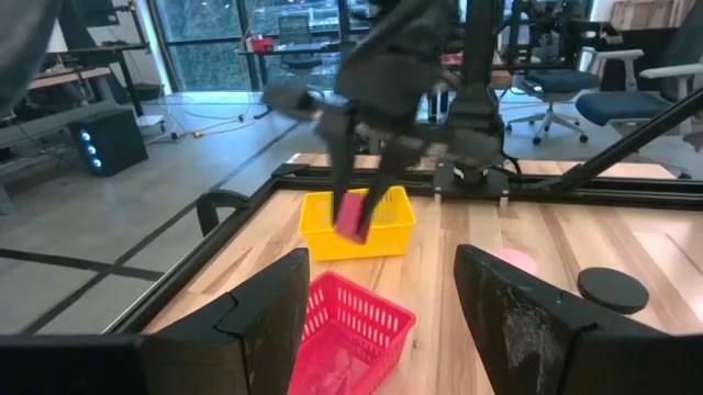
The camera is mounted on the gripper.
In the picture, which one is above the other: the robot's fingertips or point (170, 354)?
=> the robot's fingertips
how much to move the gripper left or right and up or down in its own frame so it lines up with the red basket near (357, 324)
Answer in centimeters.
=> 0.7 left and 18.8 down
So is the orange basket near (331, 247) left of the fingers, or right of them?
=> left
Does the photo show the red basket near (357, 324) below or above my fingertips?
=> below
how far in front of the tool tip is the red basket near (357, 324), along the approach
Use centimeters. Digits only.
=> 20.3
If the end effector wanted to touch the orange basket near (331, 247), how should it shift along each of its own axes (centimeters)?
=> 4.1 left, 16.3 down and 32.5 forward
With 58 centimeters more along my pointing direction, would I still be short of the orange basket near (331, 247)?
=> no
